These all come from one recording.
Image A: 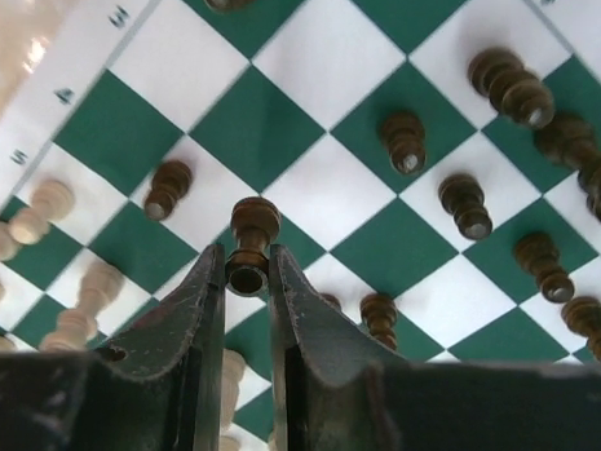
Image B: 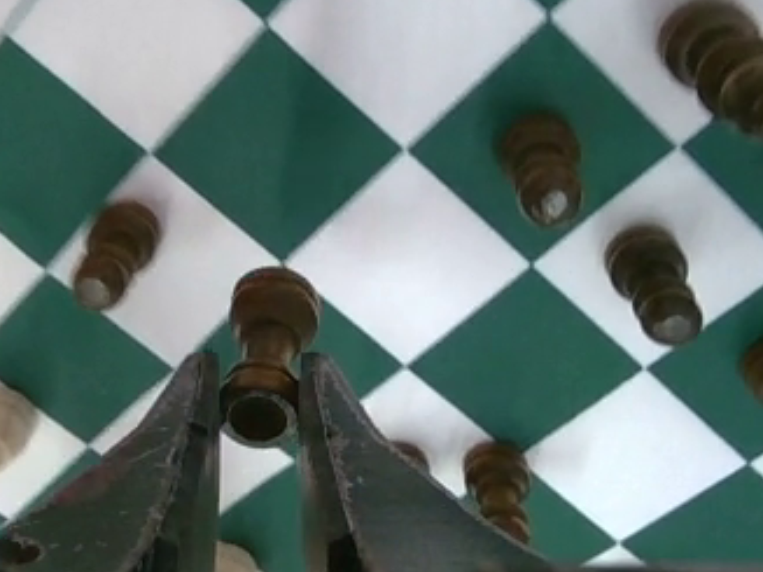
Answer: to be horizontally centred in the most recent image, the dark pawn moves left.
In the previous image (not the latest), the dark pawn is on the right.
